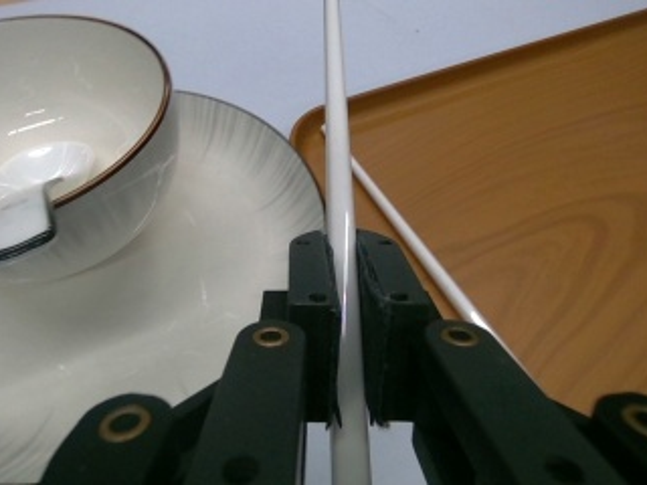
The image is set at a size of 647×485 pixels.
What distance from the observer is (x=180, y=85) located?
0.267 metres

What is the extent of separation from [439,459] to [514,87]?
10.69 inches

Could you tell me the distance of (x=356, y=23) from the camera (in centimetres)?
32.4

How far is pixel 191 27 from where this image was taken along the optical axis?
1.012 ft

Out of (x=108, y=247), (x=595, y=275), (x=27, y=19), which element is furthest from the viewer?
(x=595, y=275)

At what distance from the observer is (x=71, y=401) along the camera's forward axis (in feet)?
0.487

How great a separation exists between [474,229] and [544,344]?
5.9 cm

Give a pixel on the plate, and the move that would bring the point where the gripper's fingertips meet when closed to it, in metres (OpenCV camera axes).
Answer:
[201,304], offset (-0.052, 0.017, 0.060)

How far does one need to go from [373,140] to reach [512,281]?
4.09 inches

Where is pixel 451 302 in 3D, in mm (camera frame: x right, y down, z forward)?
(53, 25, 186)

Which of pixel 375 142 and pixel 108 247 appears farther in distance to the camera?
pixel 375 142

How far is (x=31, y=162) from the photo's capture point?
7.15 inches

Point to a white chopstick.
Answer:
[336, 152]

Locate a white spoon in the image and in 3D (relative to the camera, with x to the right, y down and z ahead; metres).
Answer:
(19, 207), at (-0.073, -0.008, 0.100)

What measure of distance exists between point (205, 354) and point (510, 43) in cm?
29.9

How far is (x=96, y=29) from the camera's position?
0.171 metres

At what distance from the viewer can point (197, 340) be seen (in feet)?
0.539

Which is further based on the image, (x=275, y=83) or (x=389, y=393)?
(x=275, y=83)

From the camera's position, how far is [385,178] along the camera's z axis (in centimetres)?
22.7

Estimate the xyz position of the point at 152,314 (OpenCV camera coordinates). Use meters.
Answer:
(-0.068, 0.029, 0.170)
